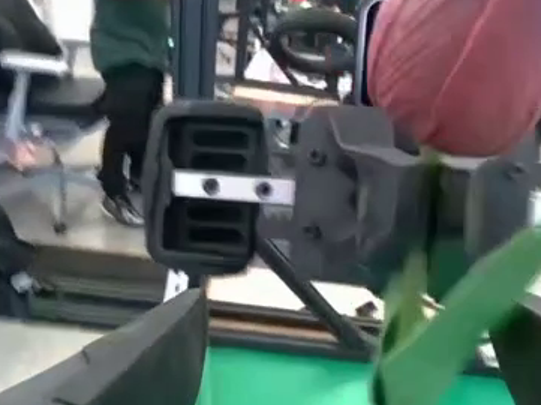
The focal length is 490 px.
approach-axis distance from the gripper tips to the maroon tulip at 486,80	0.028 m
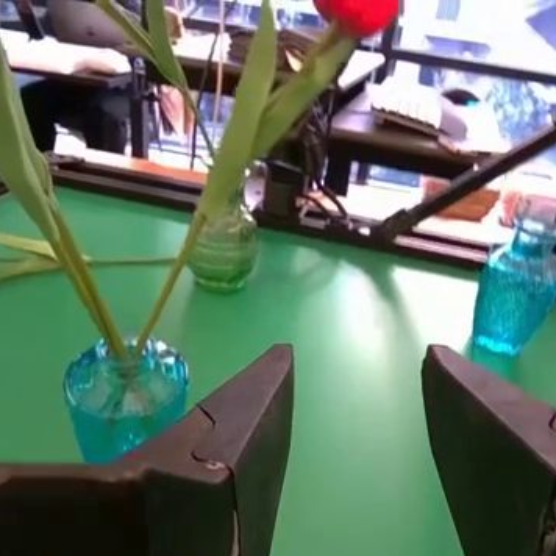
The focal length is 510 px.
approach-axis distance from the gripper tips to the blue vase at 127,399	0.149 m
